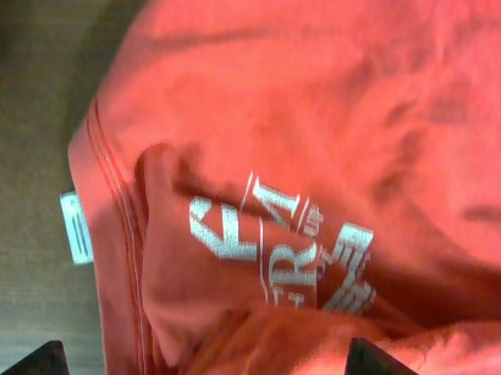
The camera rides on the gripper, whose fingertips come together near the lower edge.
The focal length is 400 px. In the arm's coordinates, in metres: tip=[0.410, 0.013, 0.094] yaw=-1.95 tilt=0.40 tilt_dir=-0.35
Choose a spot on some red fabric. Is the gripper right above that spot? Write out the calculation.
Red fabric: at (335, 150)
Spot straight below the gripper: (211, 284)
Gap right in the picture ≈ 0.059 m
Gap up in the picture ≈ 0.063 m
Picture right, in the arm's axes = (cos(yaw), sin(yaw)) = (cos(-1.95), sin(-1.95)) = (-0.370, -0.929)
Picture up, in the arm's axes = (-sin(yaw), cos(yaw)) = (0.929, -0.370)
Move = gap right × picture right + gap up × picture up = 0.059 × (-0.370, -0.929) + 0.063 × (0.929, -0.370) = (0.037, -0.078) m
Target = tip + move = (0.410, 0.013) + (0.037, -0.078) = (0.447, -0.065) m
Length of the move = √(0.037² + (-0.078)²) = 0.086 m
Lined up (within 0.02 m)? 0.086 ≥ 0.02, so no
